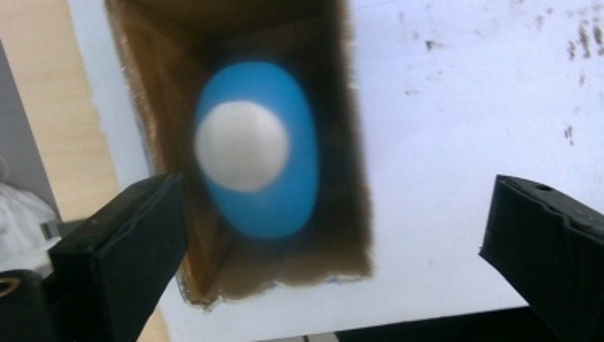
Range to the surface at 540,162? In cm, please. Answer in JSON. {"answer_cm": 31.1}
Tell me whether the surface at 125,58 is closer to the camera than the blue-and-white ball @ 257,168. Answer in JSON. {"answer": false}
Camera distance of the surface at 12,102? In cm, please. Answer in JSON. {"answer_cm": 104.4}
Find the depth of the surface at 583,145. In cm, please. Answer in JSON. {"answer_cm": 30.6}
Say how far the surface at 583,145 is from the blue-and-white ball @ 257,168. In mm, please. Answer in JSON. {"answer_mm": 318}
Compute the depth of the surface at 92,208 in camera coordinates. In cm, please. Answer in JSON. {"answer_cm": 36.5}
